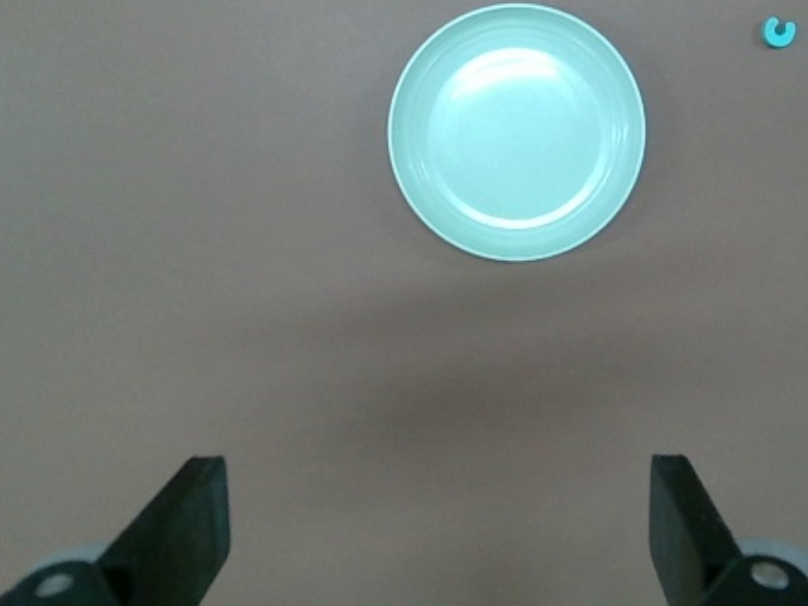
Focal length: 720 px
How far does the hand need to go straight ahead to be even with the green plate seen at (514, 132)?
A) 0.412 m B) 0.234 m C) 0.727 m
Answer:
A) 0.412 m
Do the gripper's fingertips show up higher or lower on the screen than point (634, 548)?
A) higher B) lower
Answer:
A) higher
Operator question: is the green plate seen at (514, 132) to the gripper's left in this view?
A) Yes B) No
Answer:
B) No
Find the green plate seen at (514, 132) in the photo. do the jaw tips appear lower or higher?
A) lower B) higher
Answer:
A) lower
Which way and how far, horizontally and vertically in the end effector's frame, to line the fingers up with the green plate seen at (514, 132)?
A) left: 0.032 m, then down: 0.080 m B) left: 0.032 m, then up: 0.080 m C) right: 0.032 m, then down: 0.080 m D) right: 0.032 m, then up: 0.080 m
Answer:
D) right: 0.032 m, then up: 0.080 m
